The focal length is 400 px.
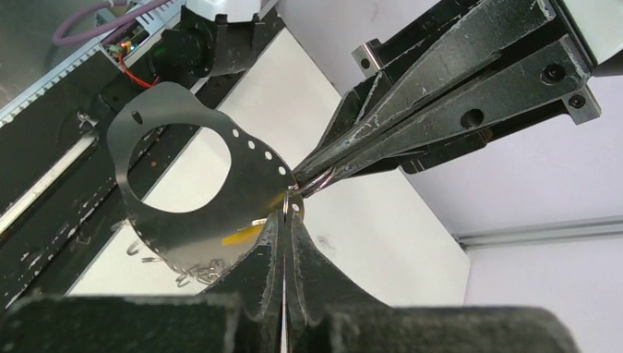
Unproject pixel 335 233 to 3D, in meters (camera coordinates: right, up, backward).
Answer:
(0.039, -0.095, -0.673)

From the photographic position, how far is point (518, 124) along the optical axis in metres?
0.199

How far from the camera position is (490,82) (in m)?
0.163

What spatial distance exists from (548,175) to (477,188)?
140 mm

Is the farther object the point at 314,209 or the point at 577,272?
the point at 577,272

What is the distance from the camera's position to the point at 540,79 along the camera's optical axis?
15.8cm

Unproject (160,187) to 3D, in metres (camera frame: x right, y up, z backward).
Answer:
(-0.184, -0.013, -0.471)

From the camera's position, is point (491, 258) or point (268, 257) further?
point (491, 258)

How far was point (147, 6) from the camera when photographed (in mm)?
488

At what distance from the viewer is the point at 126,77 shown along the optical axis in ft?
1.507

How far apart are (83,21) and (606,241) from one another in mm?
972

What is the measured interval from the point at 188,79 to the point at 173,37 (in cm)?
7.6

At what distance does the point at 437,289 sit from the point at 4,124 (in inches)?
31.59

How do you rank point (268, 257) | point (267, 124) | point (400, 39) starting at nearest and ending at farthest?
1. point (268, 257)
2. point (400, 39)
3. point (267, 124)

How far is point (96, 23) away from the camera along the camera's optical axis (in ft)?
1.487

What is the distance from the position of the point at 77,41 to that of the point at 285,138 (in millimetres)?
330

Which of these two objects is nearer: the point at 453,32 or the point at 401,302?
the point at 453,32

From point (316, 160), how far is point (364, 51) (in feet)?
0.282

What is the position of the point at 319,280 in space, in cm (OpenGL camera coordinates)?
(0.2, -2.2, -8.6)

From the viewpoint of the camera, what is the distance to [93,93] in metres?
0.434

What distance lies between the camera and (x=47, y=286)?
375 millimetres

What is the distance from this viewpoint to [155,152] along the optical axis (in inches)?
19.26

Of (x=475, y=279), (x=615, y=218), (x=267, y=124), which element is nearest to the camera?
(x=267, y=124)
